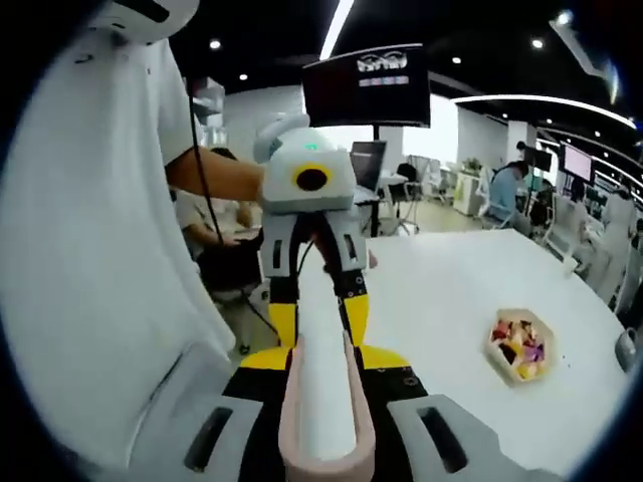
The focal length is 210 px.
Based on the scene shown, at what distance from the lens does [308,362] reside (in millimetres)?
325

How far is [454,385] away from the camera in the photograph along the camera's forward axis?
9.49 inches

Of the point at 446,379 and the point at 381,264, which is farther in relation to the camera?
the point at 381,264

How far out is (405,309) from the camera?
0.44m

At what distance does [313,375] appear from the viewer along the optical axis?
30.1cm

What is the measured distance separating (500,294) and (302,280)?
56.9 centimetres

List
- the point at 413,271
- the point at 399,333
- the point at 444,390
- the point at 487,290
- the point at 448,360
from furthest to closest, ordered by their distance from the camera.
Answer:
the point at 413,271 > the point at 487,290 > the point at 399,333 > the point at 448,360 > the point at 444,390

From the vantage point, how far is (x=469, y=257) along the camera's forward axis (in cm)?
63.6

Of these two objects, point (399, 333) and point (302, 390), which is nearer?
point (302, 390)

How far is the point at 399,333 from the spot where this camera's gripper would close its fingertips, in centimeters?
30.4

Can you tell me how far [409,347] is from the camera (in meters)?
0.34

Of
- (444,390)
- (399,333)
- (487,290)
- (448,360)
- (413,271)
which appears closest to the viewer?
(444,390)

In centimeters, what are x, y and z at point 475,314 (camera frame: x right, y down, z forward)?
(34.6, 15.4, 38.0)

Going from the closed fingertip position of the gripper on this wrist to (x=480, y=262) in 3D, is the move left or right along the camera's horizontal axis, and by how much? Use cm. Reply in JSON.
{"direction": "right", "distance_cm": 52.9}

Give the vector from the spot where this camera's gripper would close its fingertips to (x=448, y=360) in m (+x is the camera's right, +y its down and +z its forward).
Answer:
(0.207, 0.145, 0.162)

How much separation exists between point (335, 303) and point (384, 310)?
116 millimetres

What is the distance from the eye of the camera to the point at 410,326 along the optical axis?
1.279ft

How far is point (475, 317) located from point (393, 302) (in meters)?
0.21

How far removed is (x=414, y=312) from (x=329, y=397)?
0.27m

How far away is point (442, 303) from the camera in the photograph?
439mm

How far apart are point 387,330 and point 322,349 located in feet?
0.45

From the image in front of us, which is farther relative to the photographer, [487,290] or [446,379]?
[487,290]

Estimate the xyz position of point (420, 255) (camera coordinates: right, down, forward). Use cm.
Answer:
(33.0, 2.7, 68.3)

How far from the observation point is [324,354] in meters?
0.34

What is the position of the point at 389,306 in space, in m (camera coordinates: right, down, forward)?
(0.147, 0.135, 0.457)

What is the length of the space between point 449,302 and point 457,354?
0.17 m
